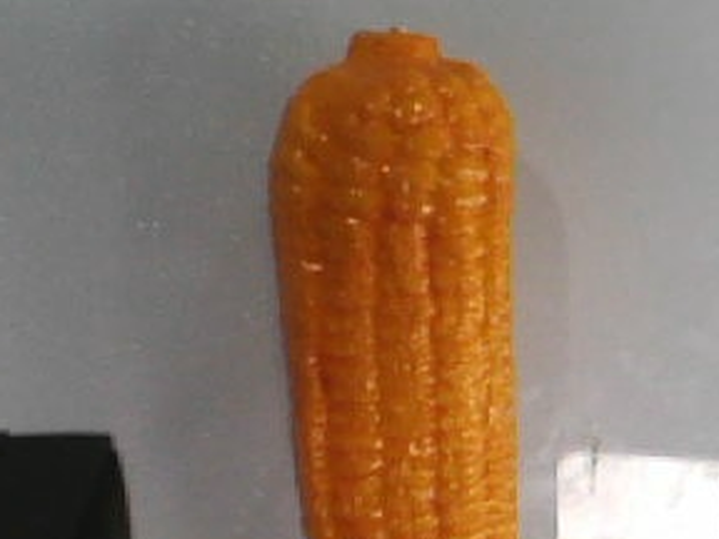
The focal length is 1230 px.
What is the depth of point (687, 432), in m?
0.26
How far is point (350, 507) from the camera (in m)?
0.21
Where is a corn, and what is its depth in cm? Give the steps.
Location: (395, 143)
Edges: (293, 399), (512, 396)
Size in pixels = √((512 − 293)² + (399 − 396)²) = 219 px
True size ≈ 3.9 cm
Distance from the camera = focal length × true size ÷ size in pixels = 1230 × 3.9 ÷ 219 = 21.9 cm
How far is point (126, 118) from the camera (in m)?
0.26
